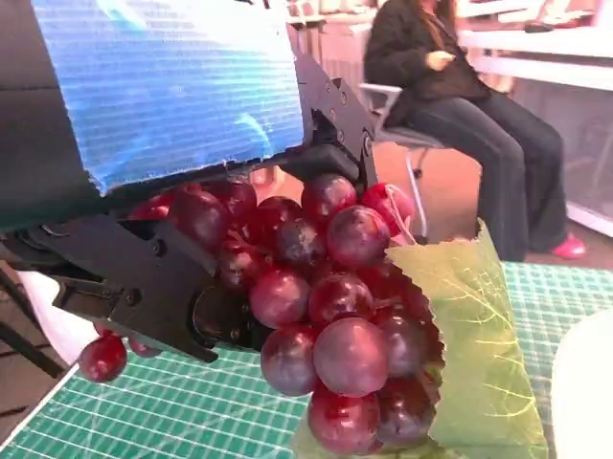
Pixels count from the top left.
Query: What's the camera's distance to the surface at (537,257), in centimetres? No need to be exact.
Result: 142 cm
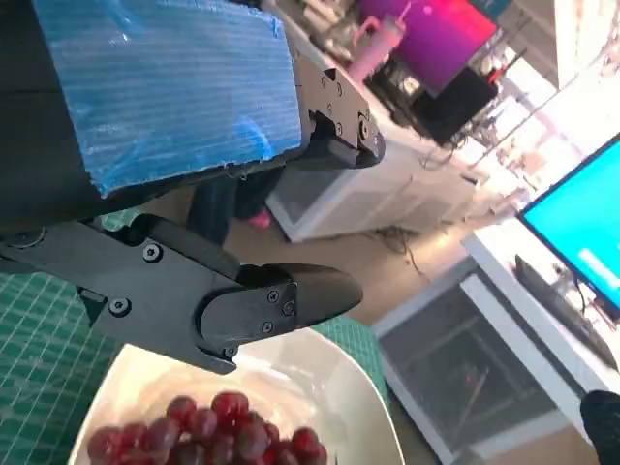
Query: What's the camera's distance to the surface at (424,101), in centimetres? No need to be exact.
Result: 206 cm
